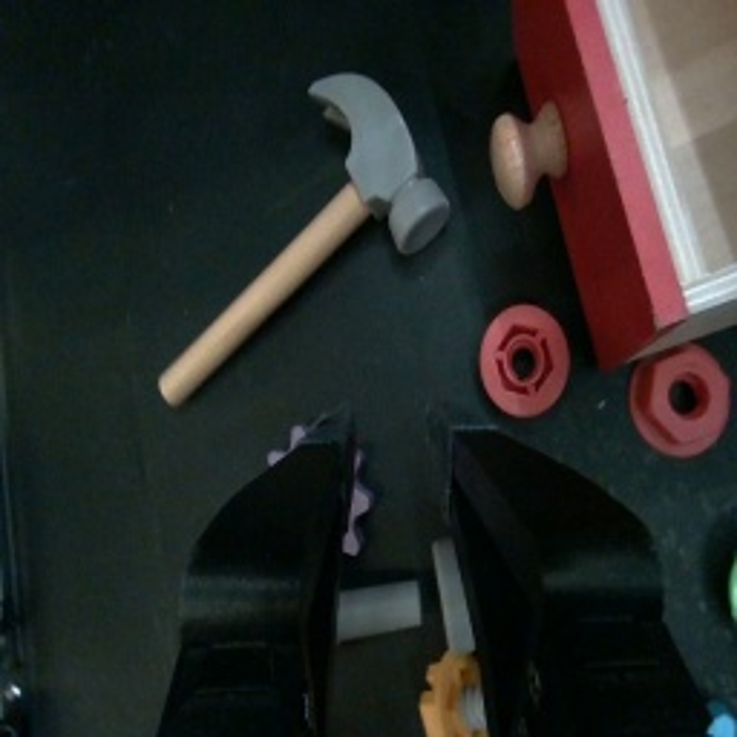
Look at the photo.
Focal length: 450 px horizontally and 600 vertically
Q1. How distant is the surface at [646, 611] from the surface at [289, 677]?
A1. roughly 5.6 centimetres

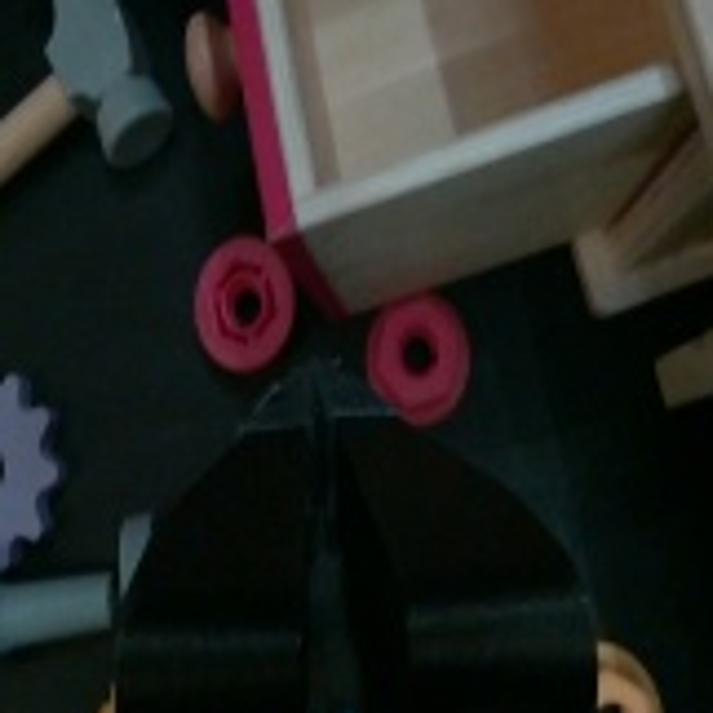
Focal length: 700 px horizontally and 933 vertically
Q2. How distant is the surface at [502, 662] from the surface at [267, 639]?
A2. roughly 2.4 centimetres

